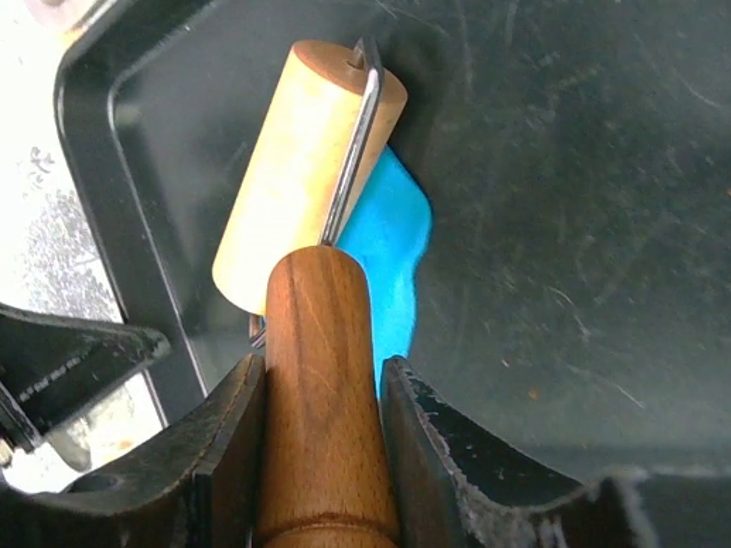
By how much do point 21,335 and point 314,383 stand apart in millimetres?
215

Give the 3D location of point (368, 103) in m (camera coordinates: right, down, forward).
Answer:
(0.000, -0.049, 0.177)

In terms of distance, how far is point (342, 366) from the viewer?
127mm

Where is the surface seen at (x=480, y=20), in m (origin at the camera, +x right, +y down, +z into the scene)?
(0.034, -0.077, 0.189)

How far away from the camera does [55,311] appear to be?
1.338 ft

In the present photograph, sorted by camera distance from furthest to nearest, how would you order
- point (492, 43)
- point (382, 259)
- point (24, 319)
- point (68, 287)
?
point (68, 287) → point (24, 319) → point (382, 259) → point (492, 43)

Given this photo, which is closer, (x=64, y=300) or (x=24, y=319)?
(x=24, y=319)

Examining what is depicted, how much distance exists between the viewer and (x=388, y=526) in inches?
4.09

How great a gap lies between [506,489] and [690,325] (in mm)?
132

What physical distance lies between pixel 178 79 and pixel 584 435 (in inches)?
8.73

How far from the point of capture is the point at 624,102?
172mm

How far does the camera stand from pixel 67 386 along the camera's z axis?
286mm

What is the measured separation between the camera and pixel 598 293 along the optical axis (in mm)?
191

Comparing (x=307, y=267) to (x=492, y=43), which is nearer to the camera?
(x=307, y=267)

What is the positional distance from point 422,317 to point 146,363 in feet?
0.527

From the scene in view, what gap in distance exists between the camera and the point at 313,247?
155 millimetres

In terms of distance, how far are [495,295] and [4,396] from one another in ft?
0.713

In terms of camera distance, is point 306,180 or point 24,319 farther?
point 24,319

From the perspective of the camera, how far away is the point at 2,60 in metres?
0.357

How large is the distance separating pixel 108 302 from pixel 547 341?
268mm

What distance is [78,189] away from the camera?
0.304m

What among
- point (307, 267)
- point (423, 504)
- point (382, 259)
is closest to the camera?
point (423, 504)

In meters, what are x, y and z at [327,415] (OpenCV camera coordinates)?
(-0.008, 0.027, 0.117)
